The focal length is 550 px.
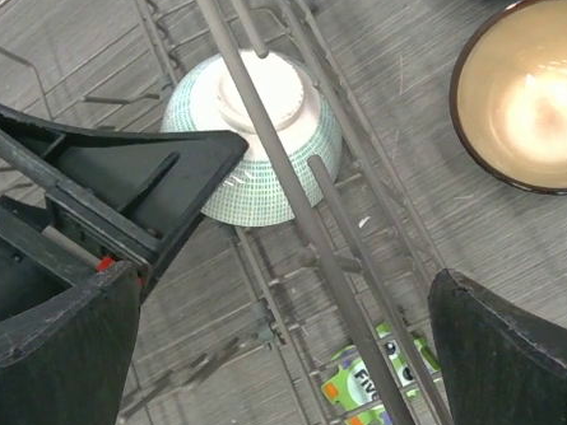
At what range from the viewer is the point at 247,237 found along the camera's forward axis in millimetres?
405

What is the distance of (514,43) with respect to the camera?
31.0 cm

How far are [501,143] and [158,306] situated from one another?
0.27 metres

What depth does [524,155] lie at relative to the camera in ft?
1.07

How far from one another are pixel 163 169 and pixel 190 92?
73mm

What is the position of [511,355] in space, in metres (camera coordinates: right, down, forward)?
(0.040, 0.025, 0.094)

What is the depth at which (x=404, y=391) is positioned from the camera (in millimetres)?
335

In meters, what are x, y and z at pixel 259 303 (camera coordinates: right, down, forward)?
(-0.017, 0.065, 0.391)

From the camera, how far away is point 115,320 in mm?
131

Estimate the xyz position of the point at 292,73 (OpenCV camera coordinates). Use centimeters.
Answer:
(0.5, -7.5, 29.6)

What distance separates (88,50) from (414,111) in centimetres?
29.6

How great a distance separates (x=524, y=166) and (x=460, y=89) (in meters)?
0.06

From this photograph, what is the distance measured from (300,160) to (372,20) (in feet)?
0.49

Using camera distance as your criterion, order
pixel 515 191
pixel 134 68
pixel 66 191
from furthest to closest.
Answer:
1. pixel 134 68
2. pixel 515 191
3. pixel 66 191

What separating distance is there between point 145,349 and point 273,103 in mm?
234

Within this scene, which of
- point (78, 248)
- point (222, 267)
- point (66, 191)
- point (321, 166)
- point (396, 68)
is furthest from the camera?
point (222, 267)

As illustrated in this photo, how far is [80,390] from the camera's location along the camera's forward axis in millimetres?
110

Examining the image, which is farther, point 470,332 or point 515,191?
point 515,191

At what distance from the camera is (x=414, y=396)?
341 mm

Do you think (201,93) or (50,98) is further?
(50,98)

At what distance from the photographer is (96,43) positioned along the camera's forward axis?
487 millimetres

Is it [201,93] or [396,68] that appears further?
[396,68]

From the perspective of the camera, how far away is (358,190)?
37.9 centimetres
